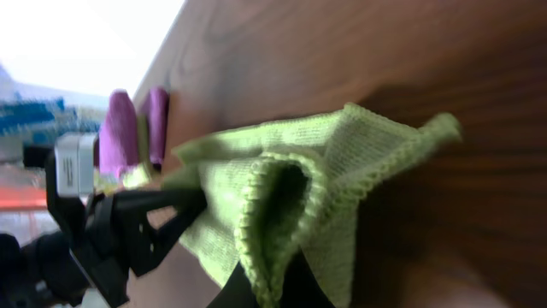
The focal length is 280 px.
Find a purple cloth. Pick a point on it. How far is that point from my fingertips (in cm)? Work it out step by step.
Where the fingertips would meet: at (270, 254), depth ≈ 9.5 cm
Purple cloth: at (118, 139), depth ≈ 42.8 cm
Forward = object depth - fingertip depth = 42.8 - 9.5 = 33.3 cm
Right of the fingertips ≈ -23.6 cm
Down from the fingertips ≈ -5.5 cm
Distance = √(forward² + right² + down²) = √(33.3² + (-23.6)² + (-5.5)²) = 41.2 cm
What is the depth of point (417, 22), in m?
0.108
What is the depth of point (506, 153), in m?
0.082
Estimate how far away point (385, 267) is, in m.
0.113
